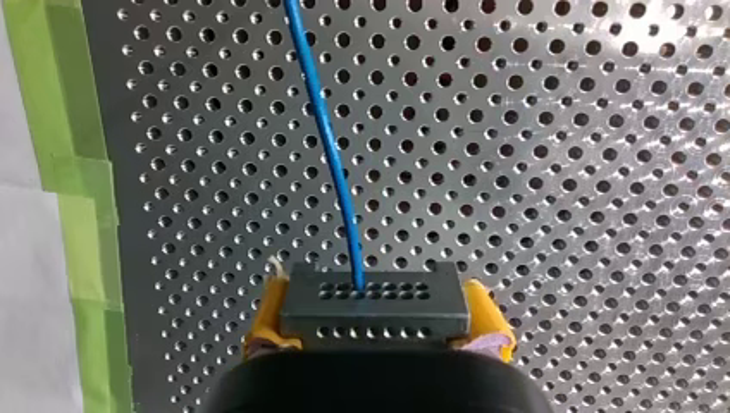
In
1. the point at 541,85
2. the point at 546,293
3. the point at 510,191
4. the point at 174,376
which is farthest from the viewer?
the point at 174,376

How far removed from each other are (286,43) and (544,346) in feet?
0.870

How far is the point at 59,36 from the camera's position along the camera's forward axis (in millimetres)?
313

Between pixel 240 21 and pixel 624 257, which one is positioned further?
pixel 624 257

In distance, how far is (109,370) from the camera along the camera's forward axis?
404 millimetres

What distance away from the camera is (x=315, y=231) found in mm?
350

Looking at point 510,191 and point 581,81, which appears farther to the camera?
point 510,191

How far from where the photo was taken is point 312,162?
328 millimetres

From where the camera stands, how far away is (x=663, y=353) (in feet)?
1.174

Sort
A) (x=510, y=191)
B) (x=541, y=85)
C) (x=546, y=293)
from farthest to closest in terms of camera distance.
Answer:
(x=546, y=293) > (x=510, y=191) > (x=541, y=85)

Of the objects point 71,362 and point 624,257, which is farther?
point 71,362

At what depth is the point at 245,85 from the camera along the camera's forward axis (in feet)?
1.030

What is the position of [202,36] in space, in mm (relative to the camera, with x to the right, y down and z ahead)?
(-97, -108, 306)

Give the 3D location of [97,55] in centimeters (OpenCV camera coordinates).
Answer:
(-16.3, -10.0, 31.5)

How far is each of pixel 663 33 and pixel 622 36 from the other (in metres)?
0.022

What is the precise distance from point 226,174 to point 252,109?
47mm

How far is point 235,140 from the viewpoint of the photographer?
327mm

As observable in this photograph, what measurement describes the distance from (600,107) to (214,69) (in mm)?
231

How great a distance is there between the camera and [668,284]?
33.9 centimetres

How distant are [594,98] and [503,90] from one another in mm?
52

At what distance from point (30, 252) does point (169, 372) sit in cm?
13.3

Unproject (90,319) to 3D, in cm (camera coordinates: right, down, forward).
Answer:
(-20.6, 7.3, 38.7)

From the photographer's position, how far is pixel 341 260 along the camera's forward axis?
13.96 inches
